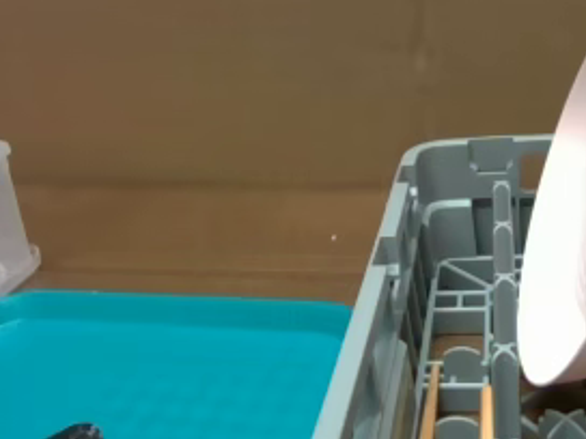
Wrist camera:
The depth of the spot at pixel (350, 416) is 237 millimeters.
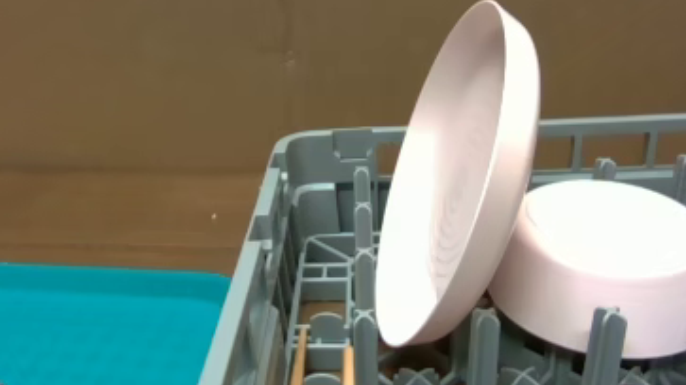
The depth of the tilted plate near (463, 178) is 350 millimeters.
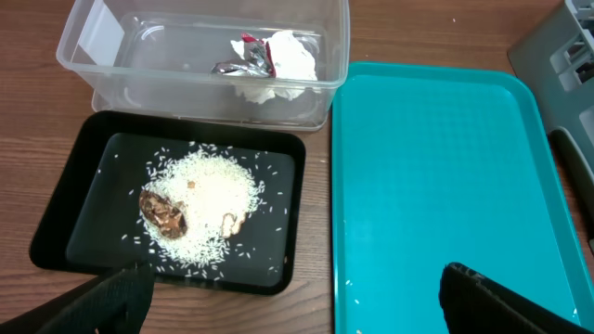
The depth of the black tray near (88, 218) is 352 millimeters.
